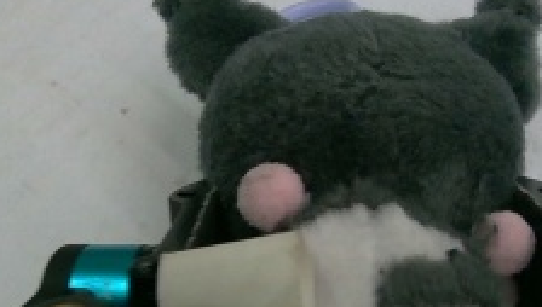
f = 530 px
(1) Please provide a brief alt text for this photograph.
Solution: A dark grey plush toy with pink pompoms is seen up close against a pale surface.
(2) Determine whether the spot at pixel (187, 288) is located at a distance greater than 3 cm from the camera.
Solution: yes
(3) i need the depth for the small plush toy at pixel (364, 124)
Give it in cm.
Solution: 7.4 cm
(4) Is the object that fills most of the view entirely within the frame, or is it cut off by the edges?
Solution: It is partly cut off by the edges of the frame.
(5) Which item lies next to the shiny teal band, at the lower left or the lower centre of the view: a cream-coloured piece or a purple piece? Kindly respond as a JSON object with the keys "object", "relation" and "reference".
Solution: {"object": "cream-coloured piece", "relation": "next to", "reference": "shiny teal band"}
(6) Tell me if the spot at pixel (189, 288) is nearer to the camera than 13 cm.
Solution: yes
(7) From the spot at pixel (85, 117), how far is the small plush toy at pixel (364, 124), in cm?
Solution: 10.5 cm
